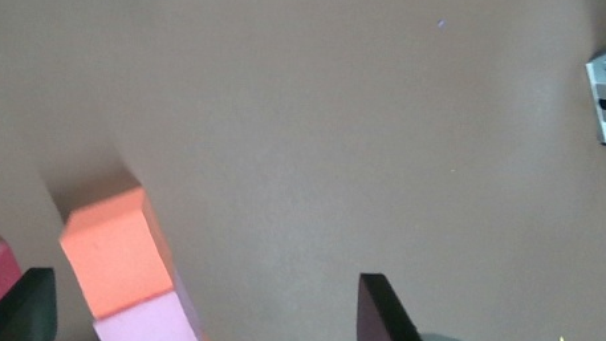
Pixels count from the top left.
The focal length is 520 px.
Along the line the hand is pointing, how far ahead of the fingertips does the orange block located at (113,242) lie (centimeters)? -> 18.2 cm
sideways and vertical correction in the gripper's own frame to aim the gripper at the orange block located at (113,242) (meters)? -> Left by 0.077 m / down by 0.047 m
